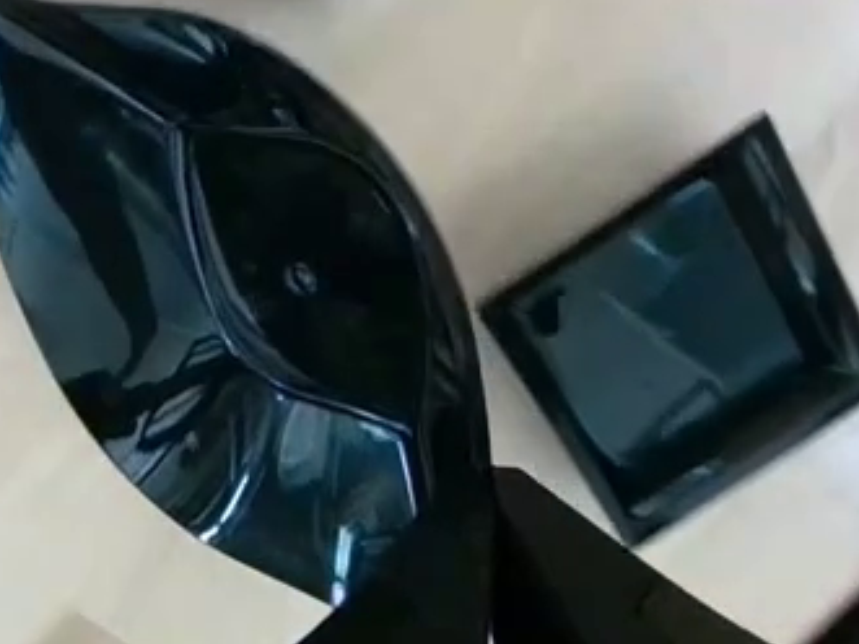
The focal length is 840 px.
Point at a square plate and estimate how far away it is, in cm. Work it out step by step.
Pixel: (681, 325)
Endpoints: (552, 427), (827, 249)
Span in the image = √((827 − 552)² + (427 − 249)²) = 328 px
Real span ≈ 6.5 cm
Depth = focal length × real span / span in the image = 840 × 6.5 / 328 = 16.6 cm
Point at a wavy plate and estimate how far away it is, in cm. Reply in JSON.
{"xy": [232, 294], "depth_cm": 11.9}
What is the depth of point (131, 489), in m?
0.172
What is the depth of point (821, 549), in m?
0.199
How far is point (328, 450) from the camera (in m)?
0.119
